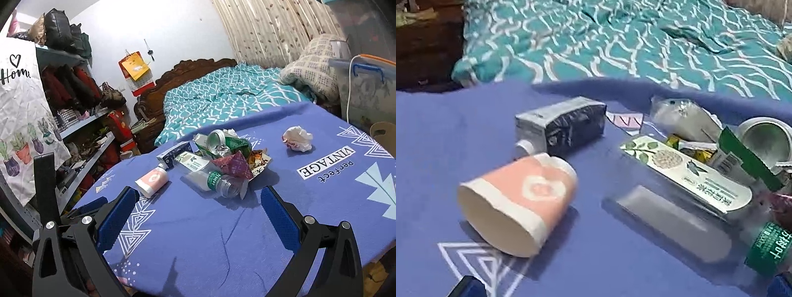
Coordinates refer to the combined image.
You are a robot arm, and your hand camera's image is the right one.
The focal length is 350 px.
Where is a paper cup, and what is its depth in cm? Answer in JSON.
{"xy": [518, 202], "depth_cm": 25.5}
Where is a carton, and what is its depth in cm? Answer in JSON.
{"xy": [562, 125], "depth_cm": 37.2}
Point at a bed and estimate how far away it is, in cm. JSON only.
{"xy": [626, 29], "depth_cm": 109.5}
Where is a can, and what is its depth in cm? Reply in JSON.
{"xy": [766, 142], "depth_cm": 28.4}
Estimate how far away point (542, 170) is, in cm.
29.2
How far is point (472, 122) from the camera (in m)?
0.439
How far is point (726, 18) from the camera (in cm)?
153.7
